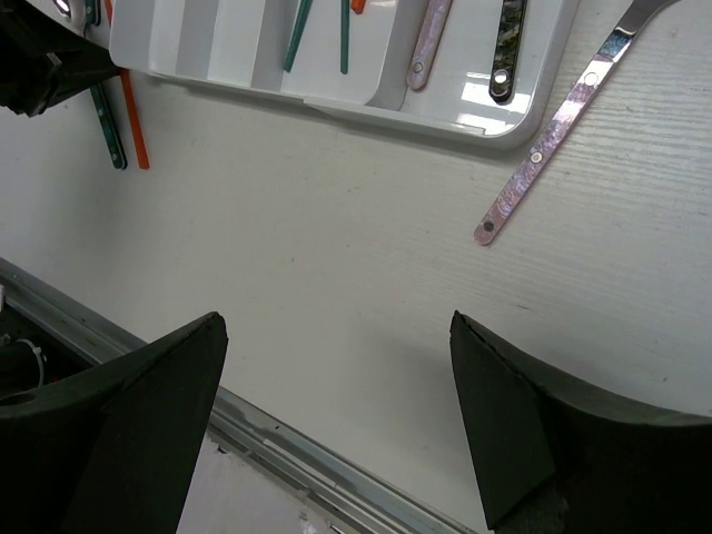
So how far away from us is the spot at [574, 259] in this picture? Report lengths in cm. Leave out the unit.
24.5

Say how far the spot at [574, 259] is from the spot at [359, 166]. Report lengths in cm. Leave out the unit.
15.0

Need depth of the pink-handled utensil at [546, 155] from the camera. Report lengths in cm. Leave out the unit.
24.2

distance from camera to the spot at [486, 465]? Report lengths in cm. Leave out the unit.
10.8

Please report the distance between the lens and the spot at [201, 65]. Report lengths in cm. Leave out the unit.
35.2

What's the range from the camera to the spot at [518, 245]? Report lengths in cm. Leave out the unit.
25.8

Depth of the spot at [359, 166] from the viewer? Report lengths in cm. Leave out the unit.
30.3

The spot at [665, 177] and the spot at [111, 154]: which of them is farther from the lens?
spot at [111, 154]

